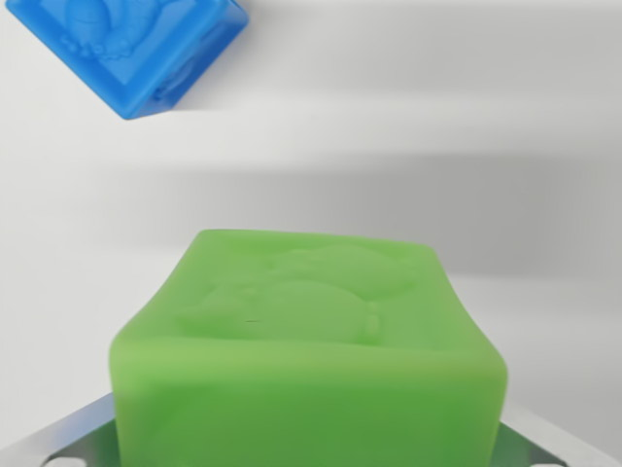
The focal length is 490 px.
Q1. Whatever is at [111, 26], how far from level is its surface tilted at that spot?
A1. Around 5°

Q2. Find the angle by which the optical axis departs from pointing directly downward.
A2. Around 16°

